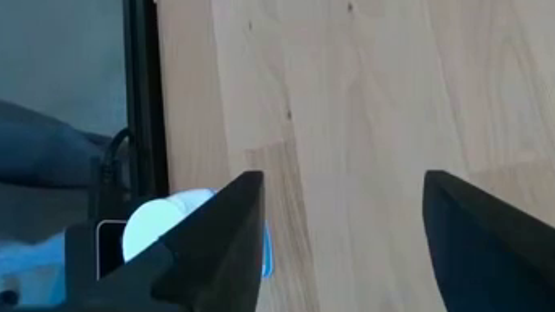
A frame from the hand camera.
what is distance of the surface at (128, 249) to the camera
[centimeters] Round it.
25 cm.

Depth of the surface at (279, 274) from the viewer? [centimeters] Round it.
31 cm.

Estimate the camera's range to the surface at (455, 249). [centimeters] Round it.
9 cm.

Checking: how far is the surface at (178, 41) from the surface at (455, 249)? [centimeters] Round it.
31 cm.

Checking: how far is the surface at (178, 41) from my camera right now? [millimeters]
373 mm.

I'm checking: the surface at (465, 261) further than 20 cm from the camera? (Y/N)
N.

